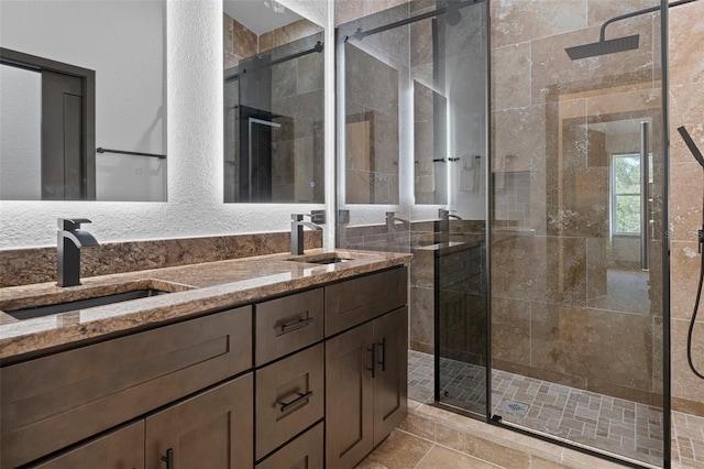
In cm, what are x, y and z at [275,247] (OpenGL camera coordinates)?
(-40, -7, -216)

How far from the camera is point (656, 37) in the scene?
5.70 ft

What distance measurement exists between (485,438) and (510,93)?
5.62 ft

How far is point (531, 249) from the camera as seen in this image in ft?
7.16

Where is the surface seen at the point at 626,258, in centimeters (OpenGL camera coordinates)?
(126, -11, -191)

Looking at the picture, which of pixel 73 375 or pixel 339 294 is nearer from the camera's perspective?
pixel 73 375

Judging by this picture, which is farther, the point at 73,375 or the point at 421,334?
the point at 421,334

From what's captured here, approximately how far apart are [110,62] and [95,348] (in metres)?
1.13

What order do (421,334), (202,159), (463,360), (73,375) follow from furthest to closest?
1. (421,334)
2. (463,360)
3. (202,159)
4. (73,375)

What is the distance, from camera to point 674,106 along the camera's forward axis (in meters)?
2.13

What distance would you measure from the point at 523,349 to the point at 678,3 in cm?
192

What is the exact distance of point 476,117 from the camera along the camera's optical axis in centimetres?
215

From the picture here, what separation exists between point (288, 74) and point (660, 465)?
8.21 feet

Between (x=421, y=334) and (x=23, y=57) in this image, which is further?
(x=421, y=334)

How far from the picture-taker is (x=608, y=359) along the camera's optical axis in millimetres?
2006

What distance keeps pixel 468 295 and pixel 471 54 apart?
1255 mm

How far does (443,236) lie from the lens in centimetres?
225

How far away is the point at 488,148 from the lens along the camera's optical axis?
2143mm

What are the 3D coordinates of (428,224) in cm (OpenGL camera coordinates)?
(44, 6, -238)

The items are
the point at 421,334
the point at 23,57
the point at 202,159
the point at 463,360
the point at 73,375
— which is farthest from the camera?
the point at 421,334

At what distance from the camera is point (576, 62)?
201 cm

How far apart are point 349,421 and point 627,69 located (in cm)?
194

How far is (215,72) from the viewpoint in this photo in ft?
6.20
